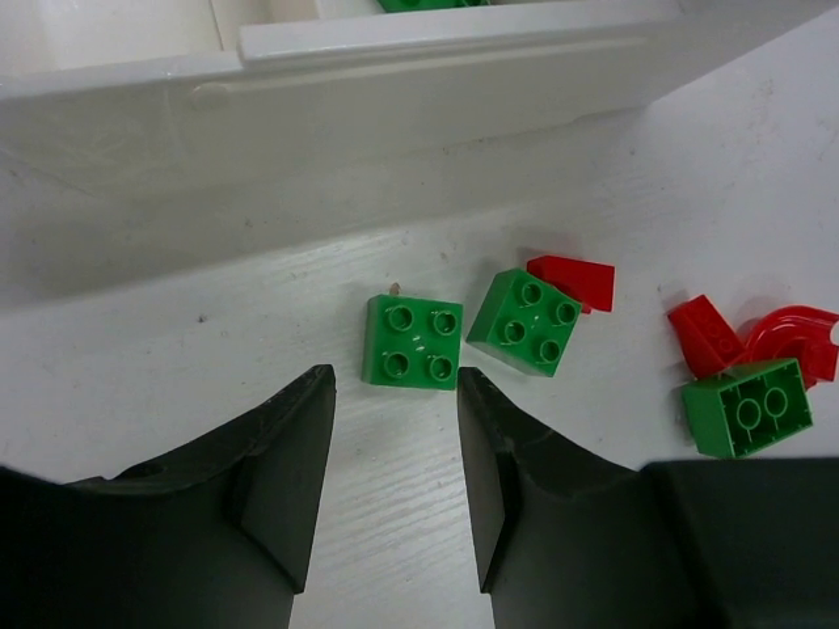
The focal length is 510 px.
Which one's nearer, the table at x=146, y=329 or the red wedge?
the table
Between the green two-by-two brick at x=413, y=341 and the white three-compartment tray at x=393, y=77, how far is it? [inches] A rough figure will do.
3 in
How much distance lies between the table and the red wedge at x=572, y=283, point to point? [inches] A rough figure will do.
6 in
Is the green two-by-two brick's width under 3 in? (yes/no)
yes
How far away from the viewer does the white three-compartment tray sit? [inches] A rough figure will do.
5 in
